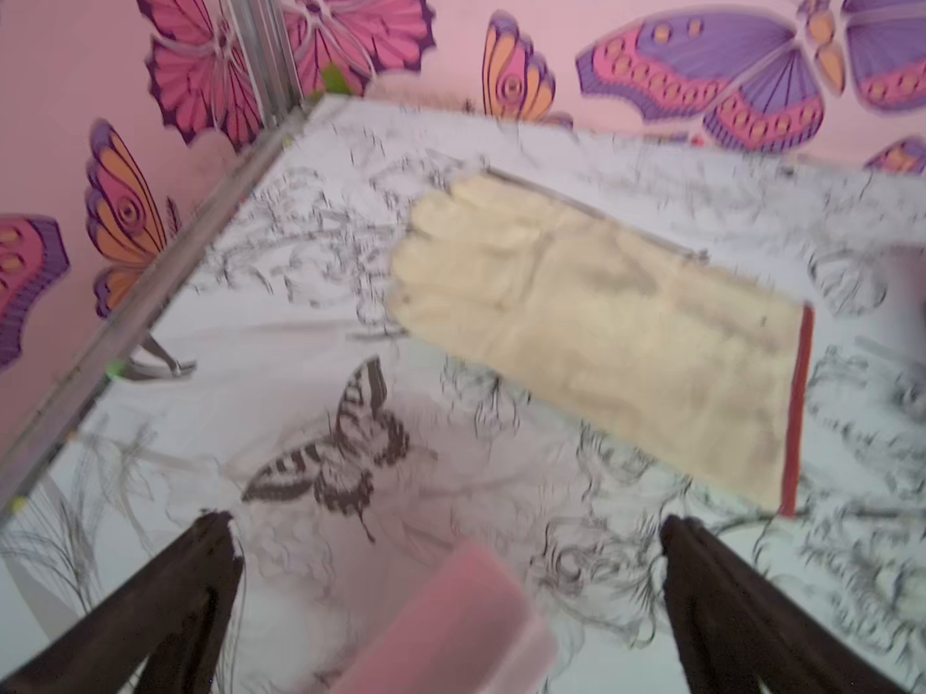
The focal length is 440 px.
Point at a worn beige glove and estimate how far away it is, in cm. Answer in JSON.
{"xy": [659, 346], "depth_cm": 24.5}
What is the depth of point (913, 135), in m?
0.367
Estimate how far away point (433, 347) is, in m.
0.260
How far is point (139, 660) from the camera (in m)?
0.069
